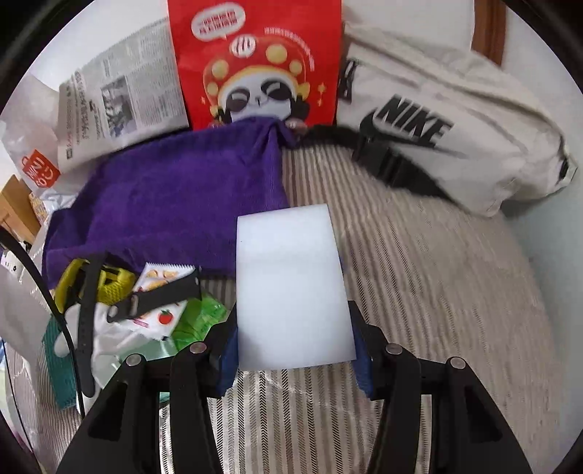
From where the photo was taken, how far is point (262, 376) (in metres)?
0.137

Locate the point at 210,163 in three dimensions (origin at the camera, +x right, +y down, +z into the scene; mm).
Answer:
(-118, -115, 275)

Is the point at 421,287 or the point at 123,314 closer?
the point at 123,314

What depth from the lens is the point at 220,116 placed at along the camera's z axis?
10.90 inches

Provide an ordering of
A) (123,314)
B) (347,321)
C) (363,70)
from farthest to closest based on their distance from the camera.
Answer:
(363,70), (123,314), (347,321)

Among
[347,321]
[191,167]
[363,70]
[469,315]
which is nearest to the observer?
[347,321]

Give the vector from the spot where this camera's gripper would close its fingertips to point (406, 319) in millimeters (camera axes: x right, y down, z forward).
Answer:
(86, 21, 28)

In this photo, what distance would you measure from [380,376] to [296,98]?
1.065 ft

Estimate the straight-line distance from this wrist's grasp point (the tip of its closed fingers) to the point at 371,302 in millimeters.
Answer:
70

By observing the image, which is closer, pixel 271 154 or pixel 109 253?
pixel 109 253

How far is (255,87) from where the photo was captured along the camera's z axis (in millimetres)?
247

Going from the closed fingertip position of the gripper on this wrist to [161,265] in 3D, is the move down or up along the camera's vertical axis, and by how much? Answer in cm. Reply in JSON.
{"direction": "up", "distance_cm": 2.2}

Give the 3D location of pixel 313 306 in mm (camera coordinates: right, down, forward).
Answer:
(7, 24, 92)

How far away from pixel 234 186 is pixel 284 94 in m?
0.153

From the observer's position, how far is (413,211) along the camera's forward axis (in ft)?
0.744

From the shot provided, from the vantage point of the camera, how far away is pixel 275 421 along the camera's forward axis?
11.8 centimetres

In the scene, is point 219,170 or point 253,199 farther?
point 219,170

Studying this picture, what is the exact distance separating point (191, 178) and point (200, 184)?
0.075 ft

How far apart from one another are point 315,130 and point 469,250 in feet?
0.857

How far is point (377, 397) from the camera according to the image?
62mm

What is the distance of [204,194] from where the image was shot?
0.787 ft

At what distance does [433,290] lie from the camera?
0.559 ft

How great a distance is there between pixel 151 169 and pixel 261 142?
18.1 centimetres

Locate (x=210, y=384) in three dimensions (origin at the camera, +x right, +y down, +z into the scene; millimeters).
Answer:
(-29, 45, 61)

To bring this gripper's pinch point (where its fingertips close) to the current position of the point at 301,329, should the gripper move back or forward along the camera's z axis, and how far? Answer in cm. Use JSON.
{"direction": "back", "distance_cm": 4.2}

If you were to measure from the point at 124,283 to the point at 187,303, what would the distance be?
0.083m

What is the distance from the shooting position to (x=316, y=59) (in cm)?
21.6
